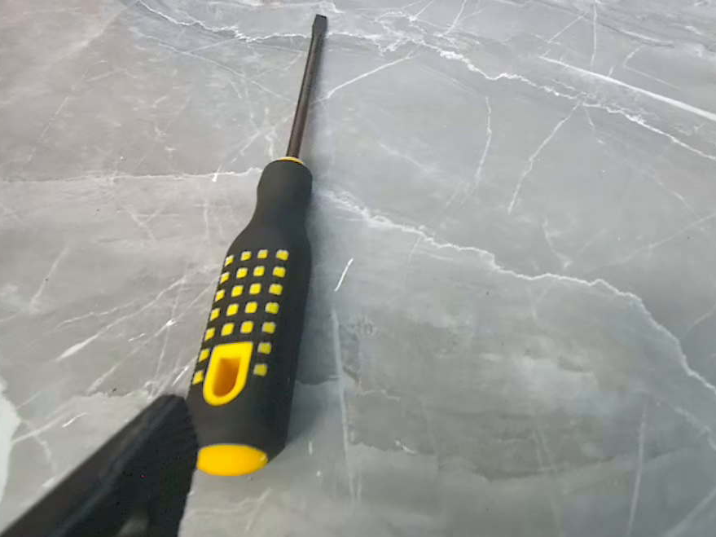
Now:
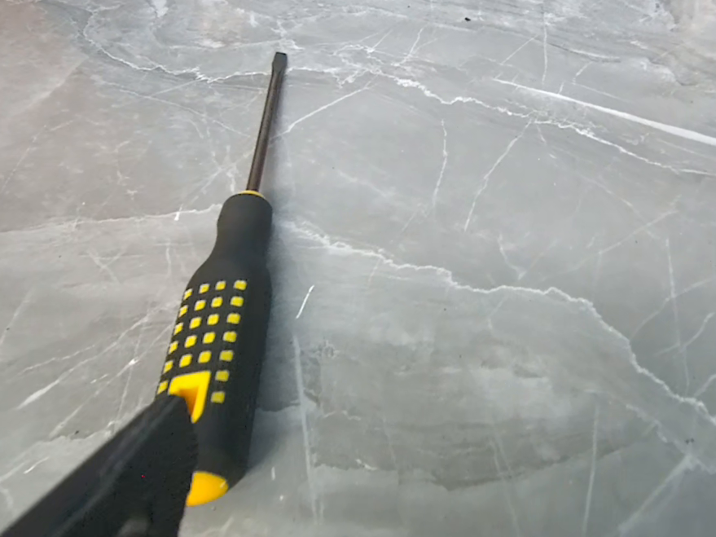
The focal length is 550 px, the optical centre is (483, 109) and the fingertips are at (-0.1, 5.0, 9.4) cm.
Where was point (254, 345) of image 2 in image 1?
[295, 317]
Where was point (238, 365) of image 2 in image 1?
[280, 338]
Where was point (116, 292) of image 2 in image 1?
[153, 251]
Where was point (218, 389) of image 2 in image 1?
[260, 361]
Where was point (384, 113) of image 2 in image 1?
[427, 85]
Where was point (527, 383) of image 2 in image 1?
[571, 376]
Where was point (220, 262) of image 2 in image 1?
[261, 230]
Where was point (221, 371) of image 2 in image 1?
[264, 343]
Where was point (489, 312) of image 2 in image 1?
[533, 300]
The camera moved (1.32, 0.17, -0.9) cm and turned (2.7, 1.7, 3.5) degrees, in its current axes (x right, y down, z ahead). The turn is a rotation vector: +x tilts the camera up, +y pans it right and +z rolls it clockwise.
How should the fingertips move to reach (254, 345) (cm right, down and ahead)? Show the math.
In image 1: (295, 317)
Lens distortion: small
With the camera's turn undone = (295, 317) rotated by (-2.7, -1.7, -3.5) degrees = (287, 362)
Shift in x = 287 − 254 = 33 px
Pixels from centre = 287 − 483 = -196 px
Depth = (focal length × move right − pixels from centre × move ahead) / shift = (550 × 1.32 − (-196) × (-0.9)) / 33 = (726 − 176.4) / 33 = 549.6 / 33 = 16.7 cm
Right of the camera ≈ -6.9 cm
Down from the camera ≈ 6.7 cm
Offset = (right, down, depth) − fingertips = (-6.9, 6.7, 16.7) − (-0.1, 5.0, 9.4) = (-6.8, 1.7, 7.3) cm
Would closing now pinch that exact spot? no
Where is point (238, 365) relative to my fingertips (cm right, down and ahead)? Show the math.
In image 1: (280, 338)
Lens distortion: small
With the camera's turn undone = (280, 338) rotated by (-2.7, -1.7, -3.5) degrees = (272, 385)
Shift in x = 272 − 238 = 34 px
Pixels from centre = 272 − 483 = -211 px
Depth = (focal length × move right − pixels from centre × move ahead) / shift = (550 × 1.32 − (-211) × (-0.9)) / 34 = (726 − 189.9) / 34 = 536.1 / 34 = 15.8 cm
Right of the camera ≈ -7.0 cm
Down from the camera ≈ 6.9 cm
Offset = (right, down, depth) − fingertips = (-7.0, 6.9, 15.8) − (-0.1, 5.0, 9.4) = (-6.9, 1.9, 6.4) cm
Would closing now pinch that exact spot? no
